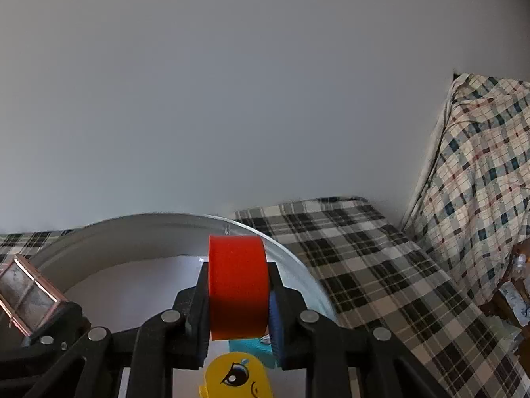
* **required jaw opening for the red tape roll @ 237,265:** 25 mm
* **the checked cloth @ 376,277 or the red tape roll @ 237,265 nearer camera:** the red tape roll
